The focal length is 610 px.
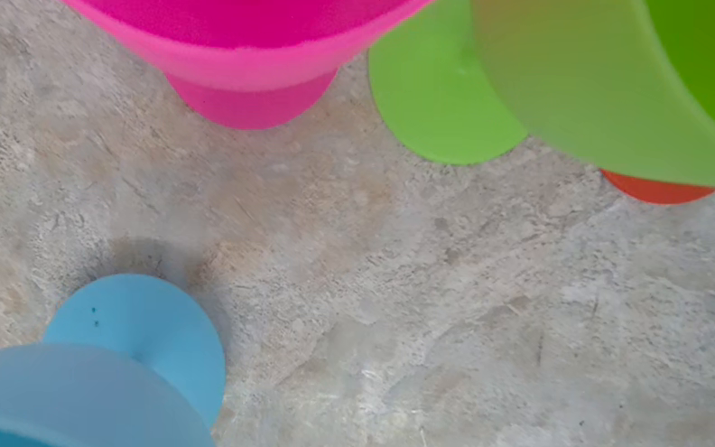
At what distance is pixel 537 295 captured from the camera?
27.0 centimetres

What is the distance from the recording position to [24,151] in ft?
0.738

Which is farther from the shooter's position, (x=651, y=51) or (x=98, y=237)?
(x=98, y=237)

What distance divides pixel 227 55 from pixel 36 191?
18.8cm

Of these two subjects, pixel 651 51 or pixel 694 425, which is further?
pixel 694 425

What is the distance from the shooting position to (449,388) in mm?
266

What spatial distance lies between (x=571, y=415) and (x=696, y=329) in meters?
0.061

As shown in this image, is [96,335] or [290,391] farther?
[290,391]

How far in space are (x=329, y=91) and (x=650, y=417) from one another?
0.191m

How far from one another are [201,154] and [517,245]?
13.4 centimetres

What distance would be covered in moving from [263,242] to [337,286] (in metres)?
0.035

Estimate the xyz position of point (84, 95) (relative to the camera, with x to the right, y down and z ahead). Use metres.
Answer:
(-0.108, -0.047, 0.228)

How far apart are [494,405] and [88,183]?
19.2 cm

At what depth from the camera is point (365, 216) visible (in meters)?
0.253

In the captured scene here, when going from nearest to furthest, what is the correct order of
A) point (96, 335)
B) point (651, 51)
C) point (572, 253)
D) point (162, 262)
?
1. point (651, 51)
2. point (96, 335)
3. point (162, 262)
4. point (572, 253)

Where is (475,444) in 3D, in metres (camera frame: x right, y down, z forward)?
(0.048, 0.091, 0.271)

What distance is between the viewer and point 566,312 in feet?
0.894

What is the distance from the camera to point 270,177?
0.802ft

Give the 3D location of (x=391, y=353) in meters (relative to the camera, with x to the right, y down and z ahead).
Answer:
(0.012, 0.053, 0.260)

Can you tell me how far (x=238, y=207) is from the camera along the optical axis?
0.243 metres

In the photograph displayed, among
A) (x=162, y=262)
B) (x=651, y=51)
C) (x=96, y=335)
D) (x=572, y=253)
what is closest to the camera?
(x=651, y=51)

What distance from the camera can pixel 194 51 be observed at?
7.6cm

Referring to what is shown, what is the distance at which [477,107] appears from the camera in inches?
10.03
